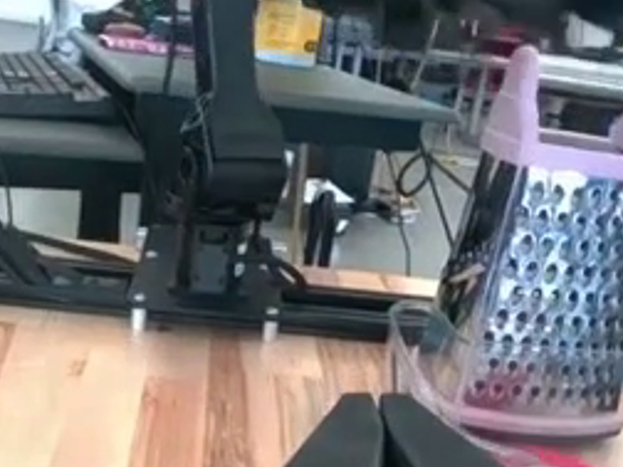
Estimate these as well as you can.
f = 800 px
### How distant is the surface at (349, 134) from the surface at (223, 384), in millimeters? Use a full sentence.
distance from the surface at (223, 384) to the surface at (349, 134) is roughly 593 mm

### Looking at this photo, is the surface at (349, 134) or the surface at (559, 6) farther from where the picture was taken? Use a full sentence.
From the camera's viewpoint, the farther of the surface at (349, 134) and the surface at (559, 6) is the surface at (349, 134).

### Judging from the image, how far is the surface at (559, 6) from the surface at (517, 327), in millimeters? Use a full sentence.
The 3D distance between the surface at (559, 6) and the surface at (517, 327) comes to 250 mm.

